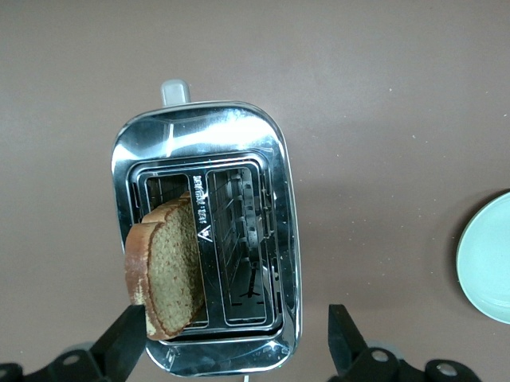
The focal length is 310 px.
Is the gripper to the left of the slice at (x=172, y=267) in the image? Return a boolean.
False
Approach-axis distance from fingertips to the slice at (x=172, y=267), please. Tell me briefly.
Along the tool axis, the slice at (x=172, y=267) sits beyond the tool tip by 9.0 cm.
